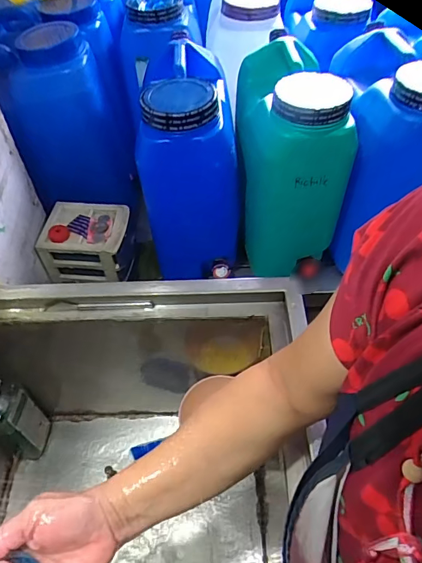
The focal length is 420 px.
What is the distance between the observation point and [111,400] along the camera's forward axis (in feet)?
3.143

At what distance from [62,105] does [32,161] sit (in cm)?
15.8

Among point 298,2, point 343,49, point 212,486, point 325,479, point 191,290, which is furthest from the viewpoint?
point 298,2

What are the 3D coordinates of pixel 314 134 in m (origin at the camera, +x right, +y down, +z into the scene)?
(0.158, -0.225, 0.651)

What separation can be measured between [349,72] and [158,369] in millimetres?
753

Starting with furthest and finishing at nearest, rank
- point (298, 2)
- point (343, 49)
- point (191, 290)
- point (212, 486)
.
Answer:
point (298, 2) → point (343, 49) → point (191, 290) → point (212, 486)

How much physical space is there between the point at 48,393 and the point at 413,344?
2.803 feet

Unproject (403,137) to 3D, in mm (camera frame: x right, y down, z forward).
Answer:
(306, -229, 673)

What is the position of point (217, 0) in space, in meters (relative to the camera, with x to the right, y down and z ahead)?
(0.016, -0.654, 0.988)

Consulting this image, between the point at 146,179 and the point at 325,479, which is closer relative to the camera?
the point at 325,479

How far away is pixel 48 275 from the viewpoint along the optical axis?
903 mm

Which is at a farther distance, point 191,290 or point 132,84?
point 132,84

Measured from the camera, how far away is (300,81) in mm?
676

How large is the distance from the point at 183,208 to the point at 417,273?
21.75 inches

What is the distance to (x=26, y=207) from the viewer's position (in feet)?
2.647

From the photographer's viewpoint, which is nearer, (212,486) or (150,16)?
(212,486)

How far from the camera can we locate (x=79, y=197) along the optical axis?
1.068 metres

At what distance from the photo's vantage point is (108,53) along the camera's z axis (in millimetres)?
934

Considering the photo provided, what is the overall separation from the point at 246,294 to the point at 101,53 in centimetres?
63.5

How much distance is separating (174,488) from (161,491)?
0.012 metres

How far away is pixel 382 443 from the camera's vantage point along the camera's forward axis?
276 mm

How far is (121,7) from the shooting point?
1138mm

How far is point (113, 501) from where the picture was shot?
377mm
